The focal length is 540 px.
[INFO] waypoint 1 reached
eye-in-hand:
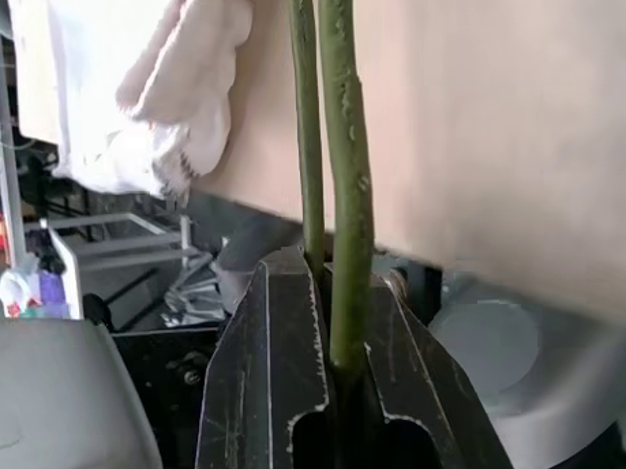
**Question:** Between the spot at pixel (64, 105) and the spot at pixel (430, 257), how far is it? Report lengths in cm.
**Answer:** 28.4

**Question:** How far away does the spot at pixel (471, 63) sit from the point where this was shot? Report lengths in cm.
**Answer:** 11.3

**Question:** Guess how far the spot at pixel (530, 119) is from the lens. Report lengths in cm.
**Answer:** 10.4

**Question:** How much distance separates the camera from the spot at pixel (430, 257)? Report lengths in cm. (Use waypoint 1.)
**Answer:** 13.0

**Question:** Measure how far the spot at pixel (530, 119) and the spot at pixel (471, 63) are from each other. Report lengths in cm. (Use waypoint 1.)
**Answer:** 1.8

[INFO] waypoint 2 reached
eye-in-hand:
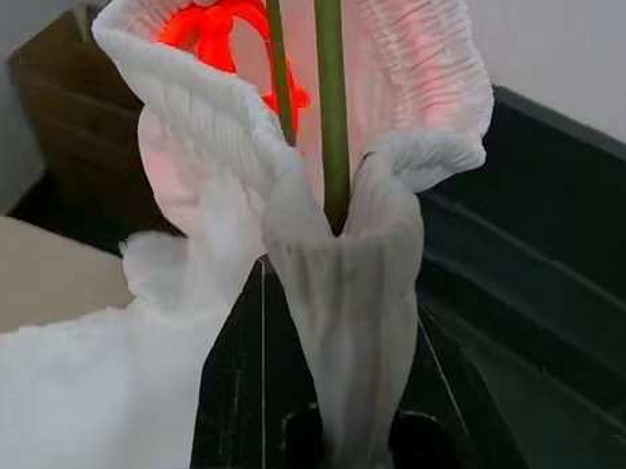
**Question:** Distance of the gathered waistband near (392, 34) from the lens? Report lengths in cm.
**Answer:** 12.7

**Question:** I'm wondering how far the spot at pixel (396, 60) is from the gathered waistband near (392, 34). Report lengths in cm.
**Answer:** 0.6

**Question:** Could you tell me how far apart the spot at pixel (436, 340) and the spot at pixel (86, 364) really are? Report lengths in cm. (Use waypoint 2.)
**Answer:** 30.2

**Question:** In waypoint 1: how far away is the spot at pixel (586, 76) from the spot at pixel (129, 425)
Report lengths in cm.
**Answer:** 22.1

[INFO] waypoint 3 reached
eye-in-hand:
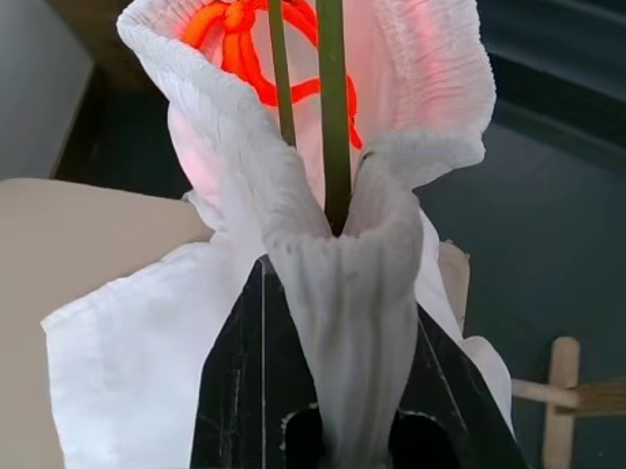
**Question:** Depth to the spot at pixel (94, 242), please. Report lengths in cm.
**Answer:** 34.2

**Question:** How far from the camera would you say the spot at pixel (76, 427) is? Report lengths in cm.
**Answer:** 29.7

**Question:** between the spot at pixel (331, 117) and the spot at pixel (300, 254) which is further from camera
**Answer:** spot at pixel (331, 117)

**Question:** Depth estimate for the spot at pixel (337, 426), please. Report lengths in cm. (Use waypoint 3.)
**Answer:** 6.2

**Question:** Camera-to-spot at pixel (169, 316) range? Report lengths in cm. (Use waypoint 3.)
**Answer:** 31.2

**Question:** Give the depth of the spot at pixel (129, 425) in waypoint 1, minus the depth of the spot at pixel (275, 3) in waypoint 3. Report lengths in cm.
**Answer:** 11.0

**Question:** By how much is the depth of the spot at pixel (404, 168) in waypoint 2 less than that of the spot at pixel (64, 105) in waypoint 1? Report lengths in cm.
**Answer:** 24.5

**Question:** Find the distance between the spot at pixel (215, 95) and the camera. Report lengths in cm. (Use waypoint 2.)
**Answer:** 9.2

